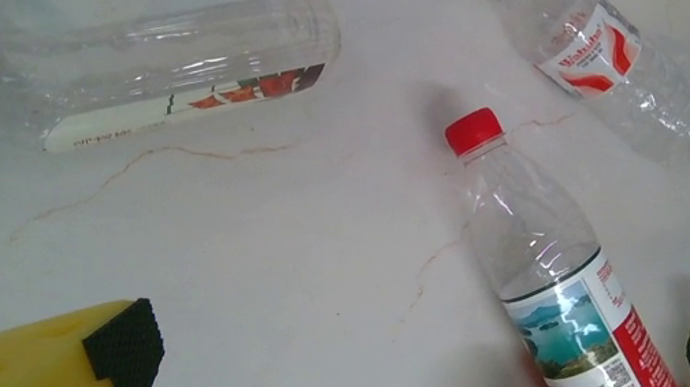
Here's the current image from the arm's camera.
> How far forward of the tool tip is the white-capped bottle at (564,28), along the tool axis?
30.0 centimetres
> State whether the white-capped bottle at (564,28) appears left or right of the gripper.
right
